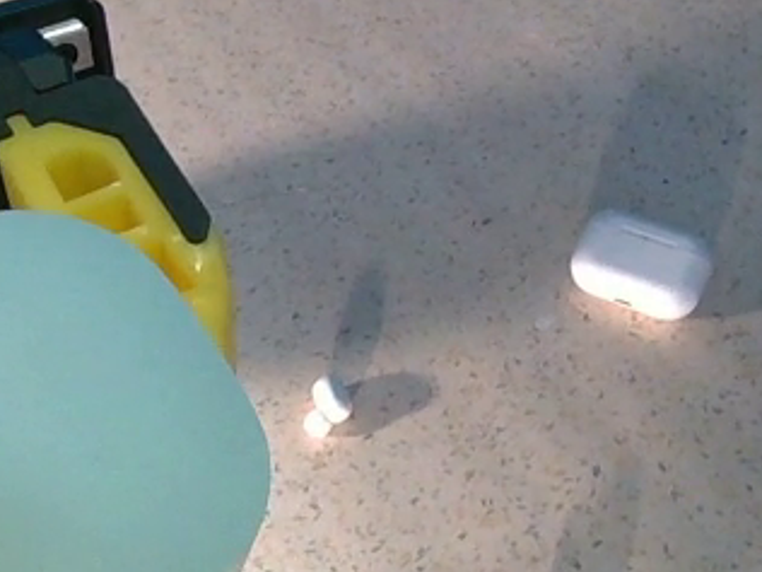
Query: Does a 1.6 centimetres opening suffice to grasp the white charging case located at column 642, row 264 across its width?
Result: nope
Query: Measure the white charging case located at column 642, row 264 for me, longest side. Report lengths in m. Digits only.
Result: 0.057
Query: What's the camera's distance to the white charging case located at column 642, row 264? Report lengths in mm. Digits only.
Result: 421
